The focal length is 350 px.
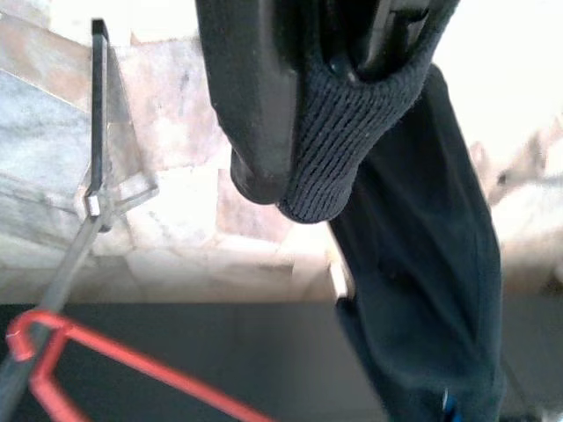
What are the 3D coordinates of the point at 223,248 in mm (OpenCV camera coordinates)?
(-191, 110, 1142)

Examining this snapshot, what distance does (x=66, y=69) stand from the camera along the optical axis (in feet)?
2.438

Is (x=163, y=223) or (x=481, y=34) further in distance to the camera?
(x=163, y=223)

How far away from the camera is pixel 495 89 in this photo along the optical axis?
87.3 centimetres

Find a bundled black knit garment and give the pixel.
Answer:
(414, 229)

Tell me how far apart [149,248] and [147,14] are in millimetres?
667

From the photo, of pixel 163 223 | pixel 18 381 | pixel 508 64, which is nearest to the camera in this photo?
pixel 18 381

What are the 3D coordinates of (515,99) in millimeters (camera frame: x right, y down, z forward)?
(598, -292, 900)

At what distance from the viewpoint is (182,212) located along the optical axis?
1027mm

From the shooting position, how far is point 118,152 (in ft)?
2.892

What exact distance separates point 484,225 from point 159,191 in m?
0.874

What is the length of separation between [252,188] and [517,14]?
95.4 centimetres

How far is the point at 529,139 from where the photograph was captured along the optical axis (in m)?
0.989

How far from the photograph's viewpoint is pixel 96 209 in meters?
0.615

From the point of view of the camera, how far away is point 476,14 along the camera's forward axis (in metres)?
0.750

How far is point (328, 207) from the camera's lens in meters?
0.088

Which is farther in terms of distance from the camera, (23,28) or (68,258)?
(23,28)

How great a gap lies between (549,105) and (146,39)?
39.39 inches
